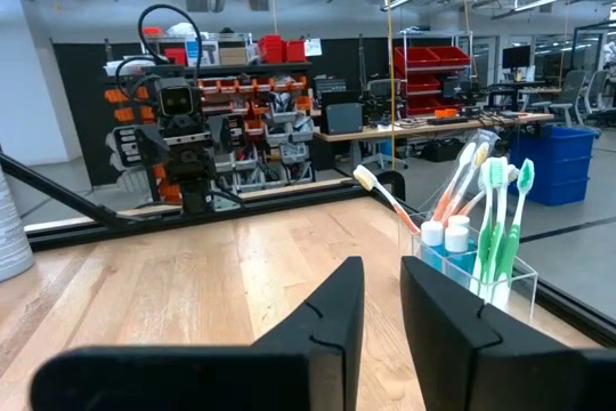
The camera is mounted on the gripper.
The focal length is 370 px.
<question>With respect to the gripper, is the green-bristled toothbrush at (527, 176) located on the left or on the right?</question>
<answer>Right</answer>
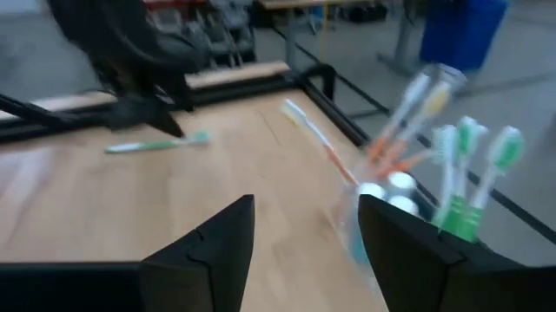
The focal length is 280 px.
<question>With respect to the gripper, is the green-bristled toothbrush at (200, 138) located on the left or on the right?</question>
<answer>Left</answer>
